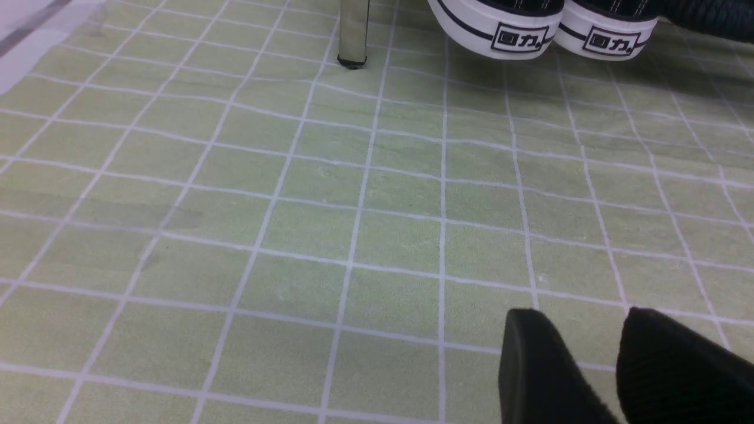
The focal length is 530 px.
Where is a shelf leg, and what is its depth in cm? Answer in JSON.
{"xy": [353, 36], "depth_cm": 39.2}
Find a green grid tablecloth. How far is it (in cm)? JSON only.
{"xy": [294, 206], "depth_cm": 29.6}
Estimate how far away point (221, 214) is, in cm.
28.5
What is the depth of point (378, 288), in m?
0.263
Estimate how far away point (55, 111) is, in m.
0.330
